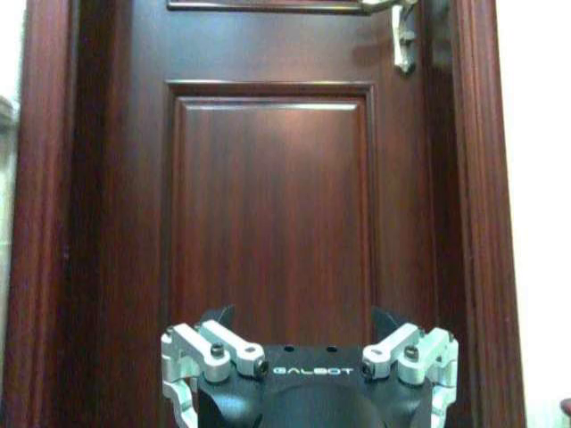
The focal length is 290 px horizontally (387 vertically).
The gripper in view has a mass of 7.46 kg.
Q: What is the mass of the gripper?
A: 7.46 kg
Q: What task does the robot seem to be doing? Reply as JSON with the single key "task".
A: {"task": "approaching a closed door, possibly to open it"}
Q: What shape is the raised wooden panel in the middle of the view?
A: Rectangular
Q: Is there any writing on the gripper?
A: Yes, there is.
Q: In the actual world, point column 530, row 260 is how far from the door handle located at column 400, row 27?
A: Roughly 433 mm.
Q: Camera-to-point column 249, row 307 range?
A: Roughly 584 mm.
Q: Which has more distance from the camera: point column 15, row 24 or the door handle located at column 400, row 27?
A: The door handle located at column 400, row 27.
